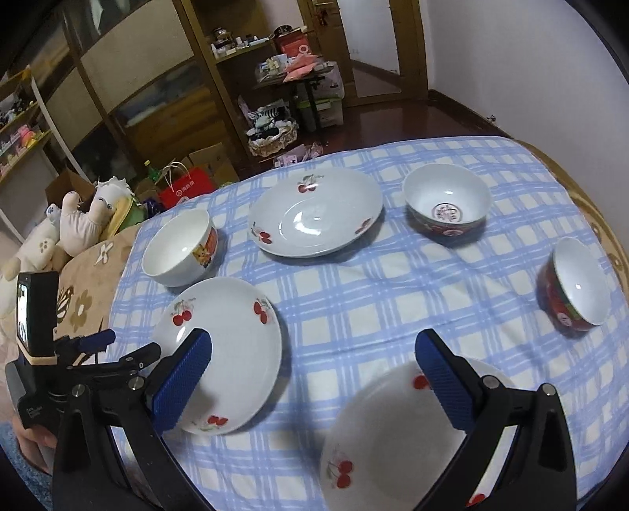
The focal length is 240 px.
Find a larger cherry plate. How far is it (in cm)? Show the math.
Position in the image: (315, 212)
Endpoints: (248, 224), (382, 200)
Apparent size = sqrt((382 - 248)^2 + (224 - 200)^2) = 136 px
Actual size: about 18.5 cm
Depth = focal length * actual size / apparent size = 240 * 18.5 / 136 = 32.6 cm
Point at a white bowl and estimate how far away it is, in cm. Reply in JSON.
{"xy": [179, 248], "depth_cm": 36.6}
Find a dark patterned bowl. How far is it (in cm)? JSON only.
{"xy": [446, 204], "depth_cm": 28.6}
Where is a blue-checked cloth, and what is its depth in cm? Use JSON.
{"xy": [373, 282], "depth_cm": 24.6}
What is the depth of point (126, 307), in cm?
33.1
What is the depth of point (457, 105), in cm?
131.6
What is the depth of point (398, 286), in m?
0.238
